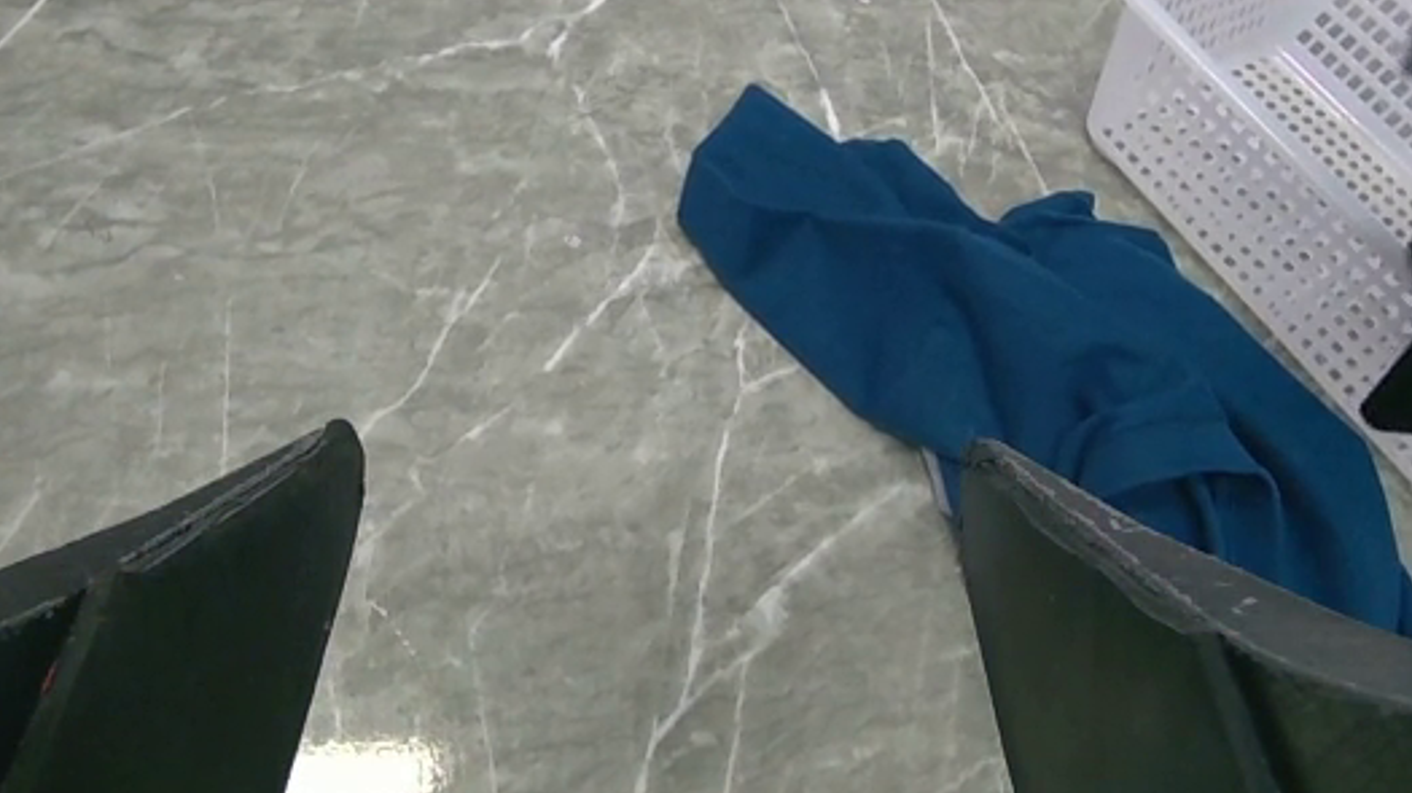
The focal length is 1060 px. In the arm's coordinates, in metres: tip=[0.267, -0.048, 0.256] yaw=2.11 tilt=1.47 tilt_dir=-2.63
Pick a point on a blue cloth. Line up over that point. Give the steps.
Blue cloth: pixel (1044, 329)
Where the gripper would land: (501, 781)
Error right in the picture ≈ 0.181 m
Error up in the picture ≈ 0.158 m
Picture right, in the arm's axes = (cos(yaw), sin(yaw)) = (cos(2.11), sin(2.11)) = (-0.513, 0.858)
Picture up, in the arm's axes = (-sin(yaw), cos(yaw)) = (-0.858, -0.513)
Move = error right × picture right + error up × picture up = 0.181 × (-0.513, 0.858) + 0.158 × (-0.858, -0.513) = (-0.228, 0.074) m
New position = tip + move = (0.267, -0.048) + (-0.228, 0.074) = (0.039, 0.026) m
Length of the move = √((-0.228)² + 0.074²) = 0.240 m
Already lined up (within 0.02 m)? 0.240 ≥ 0.02, so no
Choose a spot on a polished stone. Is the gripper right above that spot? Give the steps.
Polished stone: pixel (256, 127)
Where the gripper would land: (501, 781)
Error right in the picture ≈ -0.138 m
Error up in the picture ≈ 0.258 m
Picture right, in the arm's axes = (cos(yaw), sin(yaw)) = (cos(2.11), sin(2.11)) = (-0.513, 0.858)
Picture up, in the arm's axes = (-sin(yaw), cos(yaw)) = (-0.858, -0.513)
Move = error right × picture right + error up × picture up = -0.138 × (-0.513, 0.858) + 0.258 × (-0.858, -0.513) = (-0.151, -0.251) m
New position = tip + move = (0.267, -0.048) + (-0.151, -0.251) = (0.116, -0.299) m
Length of the move = √((-0.151)² + (-0.251)²) = 0.293 m
Lined up (within 0.02 m)? 0.293 ≥ 0.02, so no
